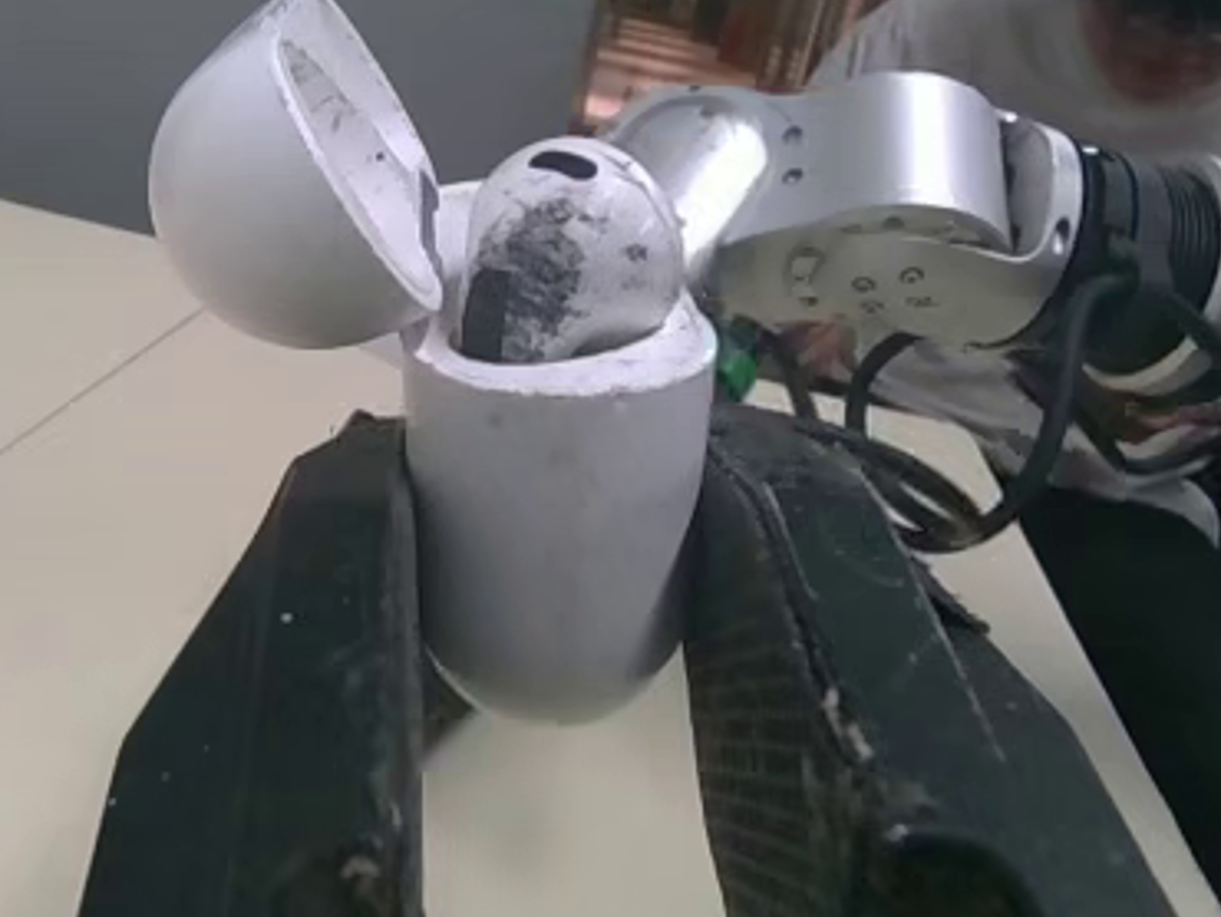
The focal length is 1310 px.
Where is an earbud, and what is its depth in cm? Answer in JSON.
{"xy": [575, 235], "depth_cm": 8.0}
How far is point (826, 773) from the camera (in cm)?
6.2
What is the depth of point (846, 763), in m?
0.061
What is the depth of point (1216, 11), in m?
0.902
